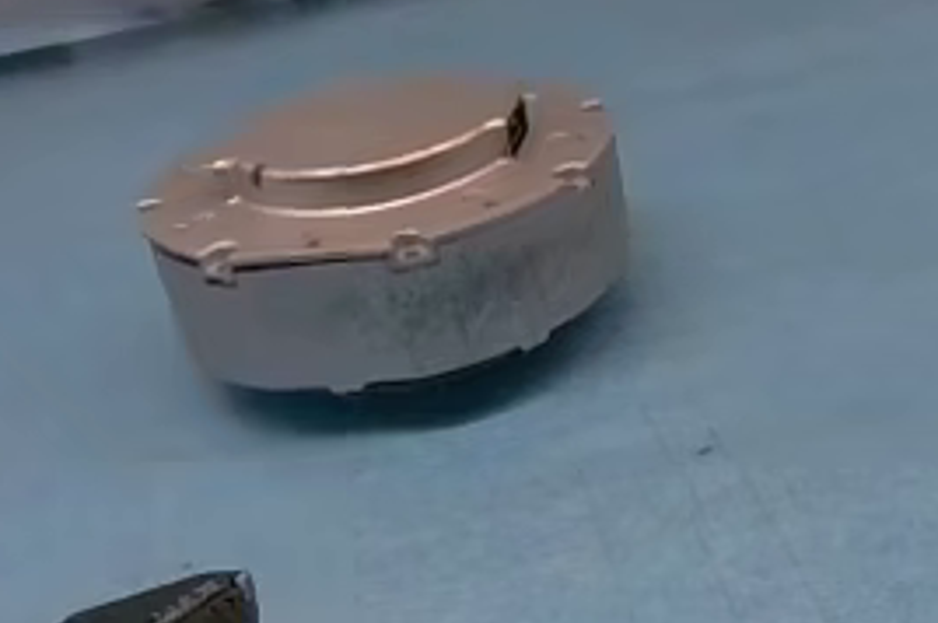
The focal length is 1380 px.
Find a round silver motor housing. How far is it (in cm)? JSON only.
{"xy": [397, 229], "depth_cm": 23.8}
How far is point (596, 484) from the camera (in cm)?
22.5
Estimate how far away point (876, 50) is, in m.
0.379
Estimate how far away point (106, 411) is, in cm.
27.1
